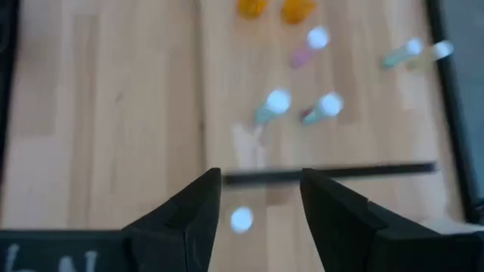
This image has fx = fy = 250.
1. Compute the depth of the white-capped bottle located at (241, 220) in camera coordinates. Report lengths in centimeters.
29cm
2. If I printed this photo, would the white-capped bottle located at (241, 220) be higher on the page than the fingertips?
no
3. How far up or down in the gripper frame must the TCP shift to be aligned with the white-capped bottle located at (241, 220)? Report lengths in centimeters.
down: 14cm
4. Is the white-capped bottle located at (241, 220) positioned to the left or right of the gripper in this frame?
left
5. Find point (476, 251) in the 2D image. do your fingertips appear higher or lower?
higher
